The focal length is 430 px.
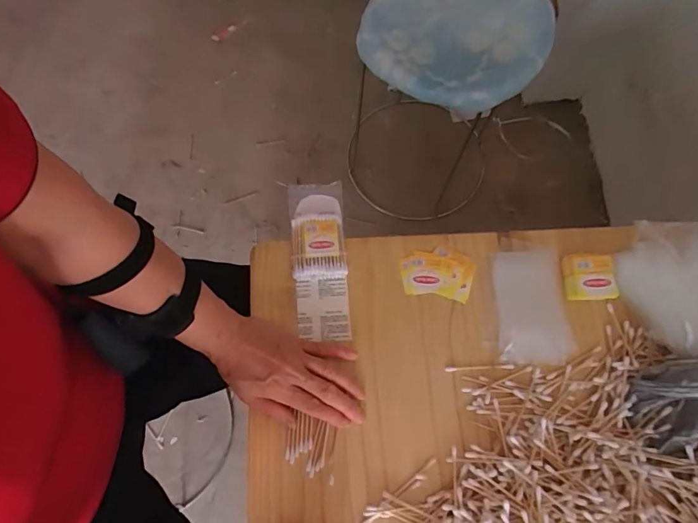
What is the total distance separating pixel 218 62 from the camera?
3.873 ft

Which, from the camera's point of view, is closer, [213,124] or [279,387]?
[279,387]

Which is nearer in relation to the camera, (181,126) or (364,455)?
(364,455)

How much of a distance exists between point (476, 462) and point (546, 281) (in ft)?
0.67

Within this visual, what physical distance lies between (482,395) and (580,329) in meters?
0.13

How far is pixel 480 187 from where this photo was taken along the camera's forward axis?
1.04 meters

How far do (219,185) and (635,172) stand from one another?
3.524 feet

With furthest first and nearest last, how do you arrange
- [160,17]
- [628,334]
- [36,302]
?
[160,17] > [628,334] > [36,302]

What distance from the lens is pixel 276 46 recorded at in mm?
1200

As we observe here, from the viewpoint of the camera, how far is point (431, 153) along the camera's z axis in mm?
1126

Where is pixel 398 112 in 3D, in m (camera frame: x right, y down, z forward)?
(0.125, -0.384, 1.130)

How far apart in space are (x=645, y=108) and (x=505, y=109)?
0.32m

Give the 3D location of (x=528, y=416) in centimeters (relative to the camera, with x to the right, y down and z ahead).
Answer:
(18.0, 15.6, 45.2)

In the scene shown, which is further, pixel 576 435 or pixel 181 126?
pixel 181 126

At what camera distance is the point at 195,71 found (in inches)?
46.08

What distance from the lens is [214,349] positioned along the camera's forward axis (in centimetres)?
41.6

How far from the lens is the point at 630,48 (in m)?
0.97

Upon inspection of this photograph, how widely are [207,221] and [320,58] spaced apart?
0.56 metres

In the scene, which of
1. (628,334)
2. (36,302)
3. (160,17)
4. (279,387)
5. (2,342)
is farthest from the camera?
(160,17)

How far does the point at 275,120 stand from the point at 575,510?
104.7 centimetres

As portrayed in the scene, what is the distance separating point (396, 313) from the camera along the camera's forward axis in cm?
49.0

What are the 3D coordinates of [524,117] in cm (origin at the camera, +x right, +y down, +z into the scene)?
(42.0, -34.7, 107.7)

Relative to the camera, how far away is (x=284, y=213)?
1.06m
